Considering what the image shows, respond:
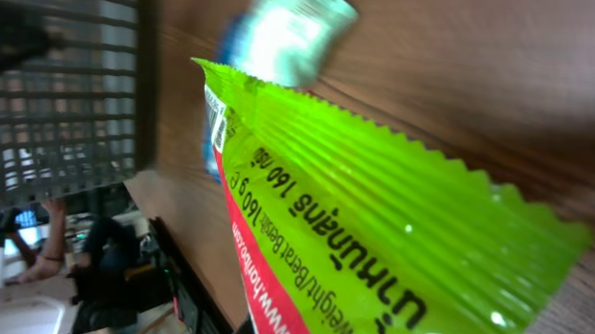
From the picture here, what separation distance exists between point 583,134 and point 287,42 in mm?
184

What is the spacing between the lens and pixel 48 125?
44.2cm

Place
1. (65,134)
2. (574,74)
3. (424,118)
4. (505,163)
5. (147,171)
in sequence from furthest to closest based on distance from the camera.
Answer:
(147,171), (65,134), (424,118), (505,163), (574,74)

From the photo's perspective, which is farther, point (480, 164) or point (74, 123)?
point (74, 123)

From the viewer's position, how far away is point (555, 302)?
6.12 inches

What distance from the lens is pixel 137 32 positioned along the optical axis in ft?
1.570

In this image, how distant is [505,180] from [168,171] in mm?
521

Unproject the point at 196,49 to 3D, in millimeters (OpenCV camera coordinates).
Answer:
(-136, -158, 414)

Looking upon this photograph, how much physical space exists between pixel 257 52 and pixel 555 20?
0.191 m

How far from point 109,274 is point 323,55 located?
0.426m

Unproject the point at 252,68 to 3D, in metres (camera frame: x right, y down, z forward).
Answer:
(-0.039, -0.085, 0.266)

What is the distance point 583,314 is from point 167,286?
50.8cm

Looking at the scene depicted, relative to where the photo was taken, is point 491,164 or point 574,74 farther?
point 491,164

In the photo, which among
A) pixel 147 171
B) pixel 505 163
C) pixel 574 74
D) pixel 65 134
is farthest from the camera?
pixel 147 171

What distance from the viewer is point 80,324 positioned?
16.10 inches

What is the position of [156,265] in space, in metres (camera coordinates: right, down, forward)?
(-0.231, 0.161, 0.504)

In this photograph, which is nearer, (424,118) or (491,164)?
(491,164)

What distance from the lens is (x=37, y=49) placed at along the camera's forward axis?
0.299m

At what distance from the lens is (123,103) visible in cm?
50.4

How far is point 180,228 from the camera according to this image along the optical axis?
0.539m

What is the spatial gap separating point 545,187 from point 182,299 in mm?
491

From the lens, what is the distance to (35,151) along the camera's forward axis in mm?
446

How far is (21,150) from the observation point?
1.421 ft
